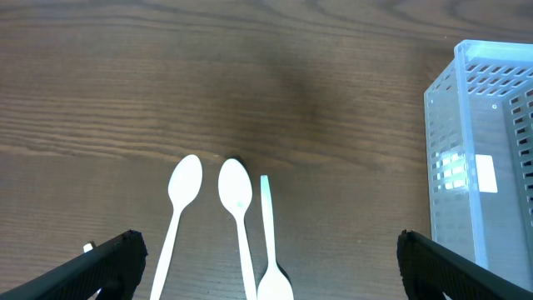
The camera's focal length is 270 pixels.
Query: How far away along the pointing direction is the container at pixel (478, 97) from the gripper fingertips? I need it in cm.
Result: Looks like 27.0 centimetres.
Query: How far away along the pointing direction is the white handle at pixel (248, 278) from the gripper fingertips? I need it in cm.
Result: Looks like 13.1 centimetres.
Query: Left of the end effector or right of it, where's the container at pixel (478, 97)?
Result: Right, that's it.
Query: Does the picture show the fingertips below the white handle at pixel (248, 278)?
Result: No.
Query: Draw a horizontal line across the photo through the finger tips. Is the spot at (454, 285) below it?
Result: Yes.
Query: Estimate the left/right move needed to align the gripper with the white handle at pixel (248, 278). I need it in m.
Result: Roughly 0.021 metres to the left for the white handle at pixel (248, 278).
